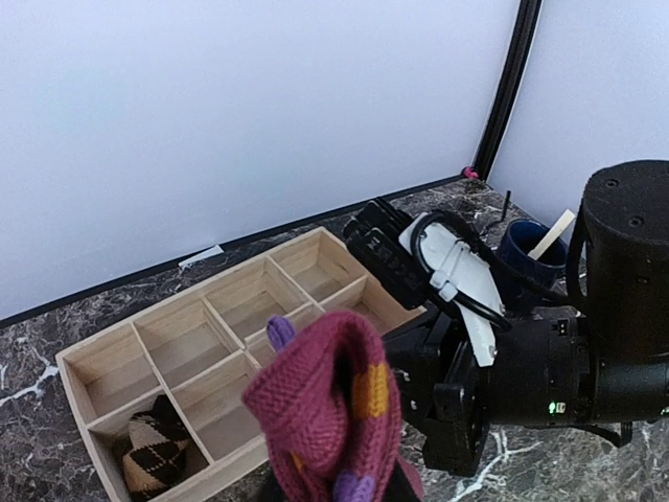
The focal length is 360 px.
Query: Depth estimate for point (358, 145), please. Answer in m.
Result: 0.505 meters or so.
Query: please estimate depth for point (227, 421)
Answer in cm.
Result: Estimated at 27.9 centimeters.
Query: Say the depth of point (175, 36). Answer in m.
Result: About 0.282 meters from the camera.
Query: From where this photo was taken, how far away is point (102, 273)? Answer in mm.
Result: Around 387 millimeters.
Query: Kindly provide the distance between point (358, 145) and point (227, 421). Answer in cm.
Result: That's roughly 39.8 centimeters.
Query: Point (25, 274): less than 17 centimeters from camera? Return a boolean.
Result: False
